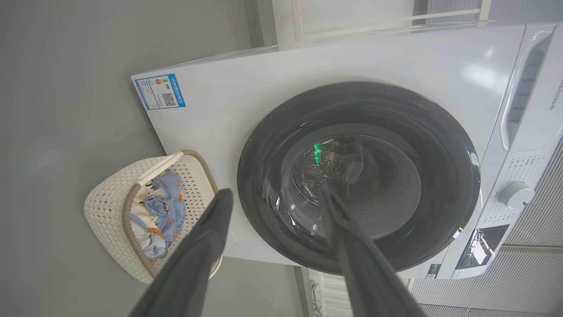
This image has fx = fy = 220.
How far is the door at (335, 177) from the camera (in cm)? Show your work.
Real size ~ 44.4 cm
Edge pixels: (237, 185), (475, 168)
Apparent size = sqrt((475 - 237)**2 + (185 - 168)**2) = 239 px
Distance from the camera = focal length * real size / apparent size = 220 * 44.4 / 239 = 40.9 cm
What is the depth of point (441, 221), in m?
0.43
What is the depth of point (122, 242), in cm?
34.9
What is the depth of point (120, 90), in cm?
43.9
